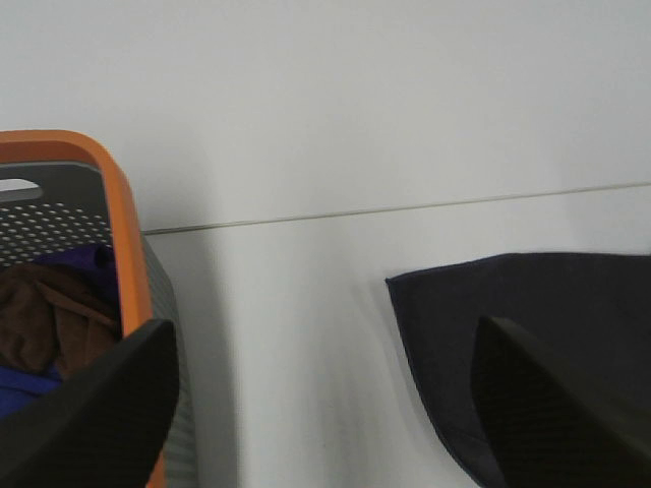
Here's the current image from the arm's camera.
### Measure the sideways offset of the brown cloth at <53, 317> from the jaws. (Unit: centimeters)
left by 21 cm

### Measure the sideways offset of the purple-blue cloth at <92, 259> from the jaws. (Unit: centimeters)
left by 20 cm

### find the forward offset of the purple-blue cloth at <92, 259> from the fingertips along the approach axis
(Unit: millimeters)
300 mm

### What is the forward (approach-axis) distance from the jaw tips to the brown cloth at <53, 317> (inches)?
10 in

